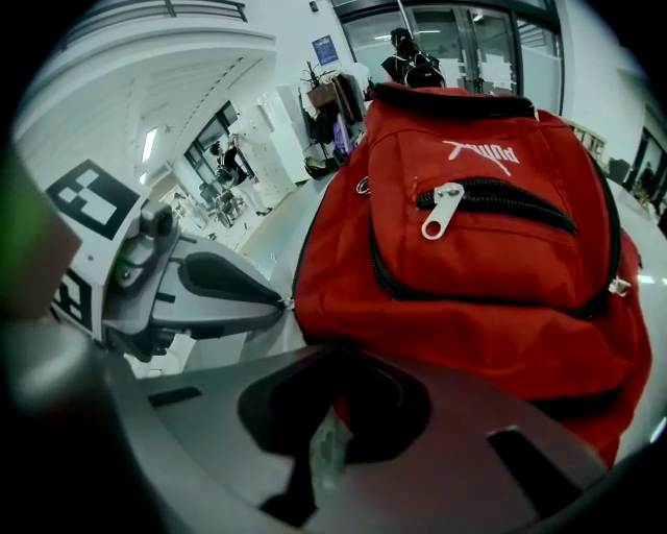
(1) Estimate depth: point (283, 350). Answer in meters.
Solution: 0.120 meters, roughly.
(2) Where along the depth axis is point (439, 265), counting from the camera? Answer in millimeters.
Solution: I'd estimate 82 millimeters.
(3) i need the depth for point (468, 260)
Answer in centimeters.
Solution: 7.2 centimeters from the camera.
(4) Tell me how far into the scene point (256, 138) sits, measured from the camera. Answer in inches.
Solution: Close to 81.7 inches.
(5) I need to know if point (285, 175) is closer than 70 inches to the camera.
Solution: no
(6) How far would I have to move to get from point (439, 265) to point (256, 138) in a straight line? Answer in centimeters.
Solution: That's roughly 332.1 centimeters.
